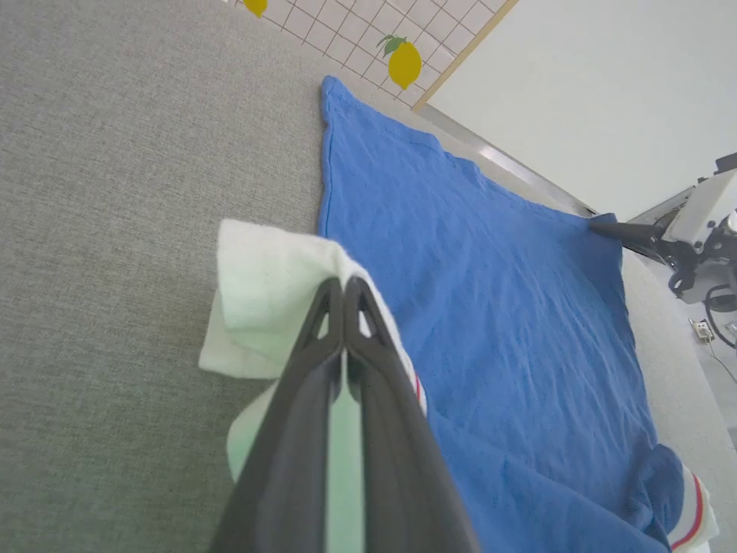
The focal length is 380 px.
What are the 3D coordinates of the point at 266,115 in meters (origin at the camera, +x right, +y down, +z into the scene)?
(-0.066, -0.104, 0.232)

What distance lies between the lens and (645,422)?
0.335m

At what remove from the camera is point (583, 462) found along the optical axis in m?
0.261

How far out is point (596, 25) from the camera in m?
0.949

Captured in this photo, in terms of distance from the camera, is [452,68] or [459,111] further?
[459,111]

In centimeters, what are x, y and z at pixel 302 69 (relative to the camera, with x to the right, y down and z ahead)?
(-5.3, -16.6, 28.9)

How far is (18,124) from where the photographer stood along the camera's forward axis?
138 millimetres

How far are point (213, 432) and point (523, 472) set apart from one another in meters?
0.168

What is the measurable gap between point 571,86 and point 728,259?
909 mm

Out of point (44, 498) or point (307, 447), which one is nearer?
point (307, 447)

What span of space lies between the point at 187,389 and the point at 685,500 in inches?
13.44

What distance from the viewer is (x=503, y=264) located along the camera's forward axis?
310 millimetres

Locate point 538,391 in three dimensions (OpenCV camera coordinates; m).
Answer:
(0.112, 0.076, 0.262)

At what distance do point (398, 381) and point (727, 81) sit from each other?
5.099 ft

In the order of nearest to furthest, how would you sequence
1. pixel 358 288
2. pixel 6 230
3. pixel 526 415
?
pixel 358 288 → pixel 6 230 → pixel 526 415

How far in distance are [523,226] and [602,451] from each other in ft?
0.651

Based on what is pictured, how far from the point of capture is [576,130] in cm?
123.2

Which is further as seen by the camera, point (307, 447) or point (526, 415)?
point (526, 415)

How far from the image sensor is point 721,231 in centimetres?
38.5

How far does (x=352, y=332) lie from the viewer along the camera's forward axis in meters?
0.083

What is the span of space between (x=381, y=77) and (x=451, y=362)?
806 millimetres

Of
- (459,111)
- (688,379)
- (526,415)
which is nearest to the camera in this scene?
(526,415)

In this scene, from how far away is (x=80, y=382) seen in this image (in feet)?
0.396
